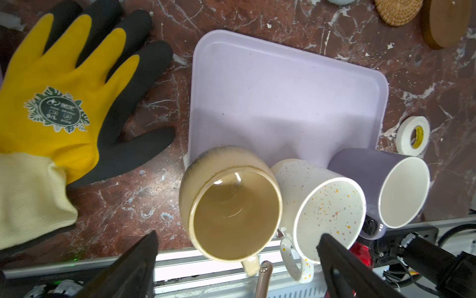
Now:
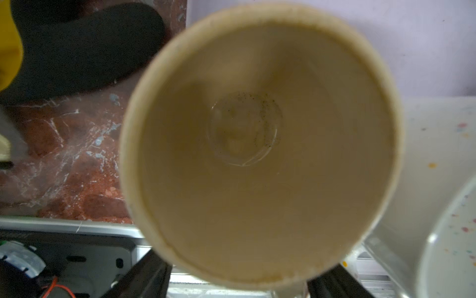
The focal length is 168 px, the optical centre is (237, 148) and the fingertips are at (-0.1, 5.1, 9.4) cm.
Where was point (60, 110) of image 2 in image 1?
[106, 184]
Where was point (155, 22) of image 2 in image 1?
[170, 135]
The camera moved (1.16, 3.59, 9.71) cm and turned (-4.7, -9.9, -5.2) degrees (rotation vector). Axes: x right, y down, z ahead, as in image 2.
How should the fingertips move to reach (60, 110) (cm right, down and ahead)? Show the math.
In image 1: (106, 184)
Lens distortion: small
Corrected for the turn = (106, 184) rotated by (4.7, 9.9, 5.2) degrees = (147, 157)
Disparity in x = 147 - 60 = 87 px
Pixels from centre = 147 - 237 = -90 px
Depth = (focal length * move right - pixels from centre * move ahead) / disparity = (168 * 1.16 - (-90) * 9.71) / 87 = (194.88 - (-873.9)) / 87 = 1068.78 / 87 = 12.3 cm
Right of the camera: about -13.0 cm
Down from the camera: about -2.6 cm
From the fingertips = (right, down, depth) - fingertips = (-13.0, -2.6, 12.3) - (-0.1, 5.1, 9.4) = (-12.9, -7.7, 2.9) cm
Between the fingers? no
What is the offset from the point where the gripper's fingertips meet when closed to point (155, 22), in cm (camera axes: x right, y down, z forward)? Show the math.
In image 1: (170, 135)
Lens distortion: small
Corrected for the turn = (170, 135) rotated by (4.7, 9.9, 5.2) degrees = (203, 117)
Disparity in y = 117 - 22 = 95 px
Pixels from centre = 117 - 148 = -31 px
Depth = (focal length * move down - pixels from centre * move ahead) / disparity = (168 * 3.59 - (-31) * 9.71) / 95 = (603.12 - (-301.01)) / 95 = 904.13 / 95 = 9.5 cm
Right of the camera: about -4.7 cm
Down from the camera: about -6.7 cm
From the fingertips = (right, down, depth) - fingertips = (-4.7, -6.7, 9.5) - (-0.1, 5.1, 9.4) = (-4.6, -11.8, 0.1) cm
Between the fingers? no
